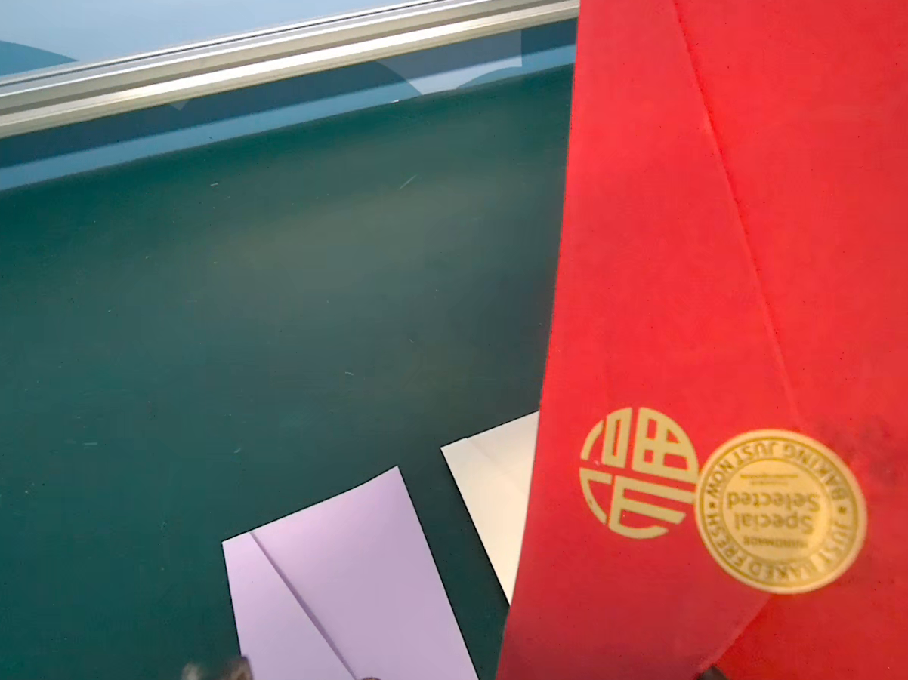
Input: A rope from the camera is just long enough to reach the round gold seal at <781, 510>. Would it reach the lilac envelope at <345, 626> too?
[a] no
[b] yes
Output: a
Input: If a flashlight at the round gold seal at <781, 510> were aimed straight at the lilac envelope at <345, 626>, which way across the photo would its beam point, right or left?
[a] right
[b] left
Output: b
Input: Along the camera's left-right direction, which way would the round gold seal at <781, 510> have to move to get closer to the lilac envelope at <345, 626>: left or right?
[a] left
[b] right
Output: a
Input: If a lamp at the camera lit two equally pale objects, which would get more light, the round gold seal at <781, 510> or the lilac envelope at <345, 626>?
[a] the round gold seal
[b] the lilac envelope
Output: a
